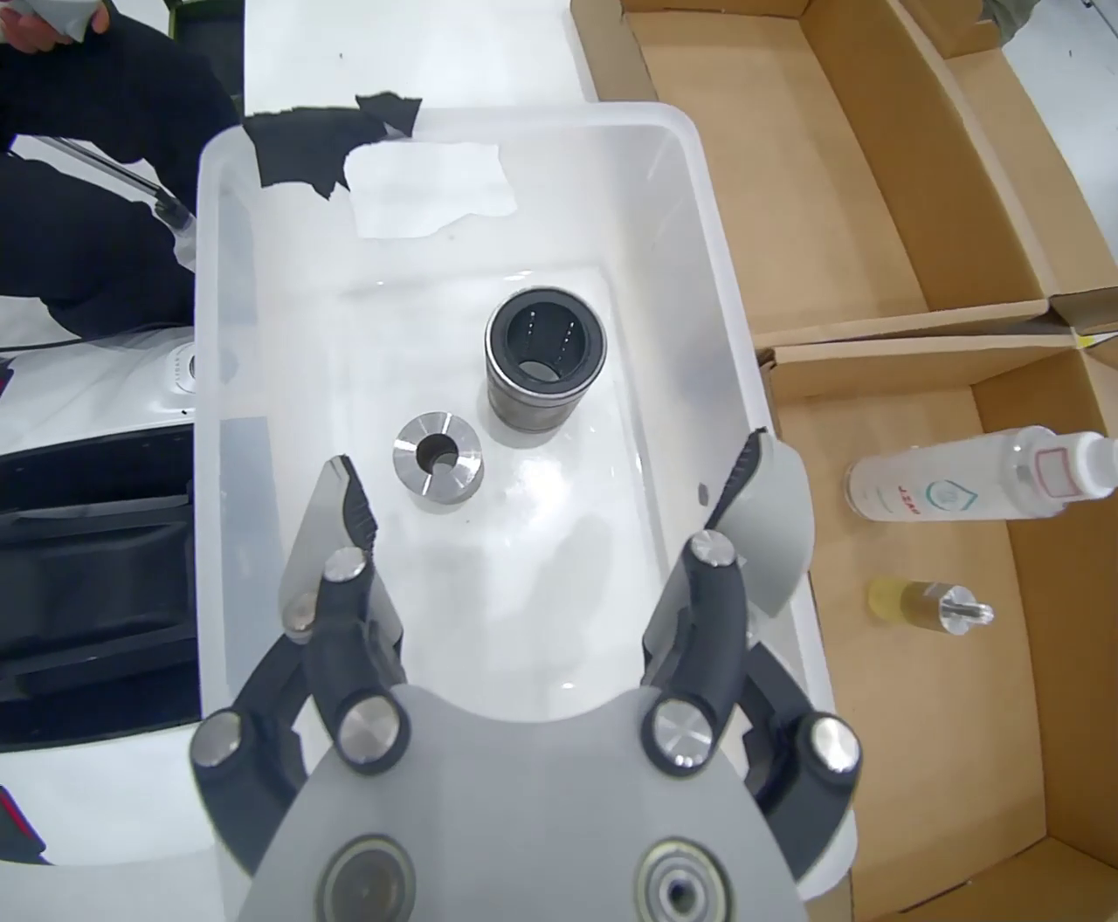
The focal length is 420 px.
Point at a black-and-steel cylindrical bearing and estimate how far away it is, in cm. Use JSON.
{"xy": [542, 357], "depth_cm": 21.8}
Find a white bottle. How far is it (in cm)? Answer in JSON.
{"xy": [968, 477], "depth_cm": 17.3}
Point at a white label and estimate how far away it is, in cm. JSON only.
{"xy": [427, 186], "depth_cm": 18.7}
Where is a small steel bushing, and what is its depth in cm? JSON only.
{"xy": [436, 454], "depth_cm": 19.3}
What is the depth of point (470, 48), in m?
0.293
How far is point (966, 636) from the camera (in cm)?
23.5
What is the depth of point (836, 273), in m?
0.274
